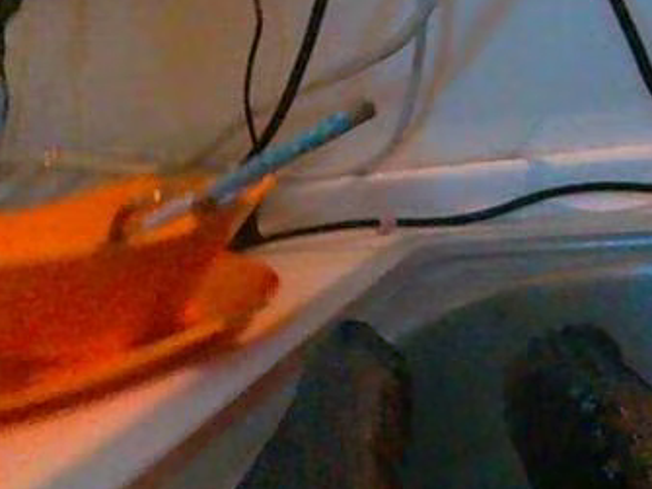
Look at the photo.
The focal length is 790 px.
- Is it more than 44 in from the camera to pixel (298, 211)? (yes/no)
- no
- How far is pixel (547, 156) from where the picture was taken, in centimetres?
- about 46.9 cm
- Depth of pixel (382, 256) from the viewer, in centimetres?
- about 44.6 cm
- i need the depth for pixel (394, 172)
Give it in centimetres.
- about 51.4 cm
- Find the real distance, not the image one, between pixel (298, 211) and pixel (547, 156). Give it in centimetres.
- about 17.1 cm
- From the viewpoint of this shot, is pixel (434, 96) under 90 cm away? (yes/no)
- yes
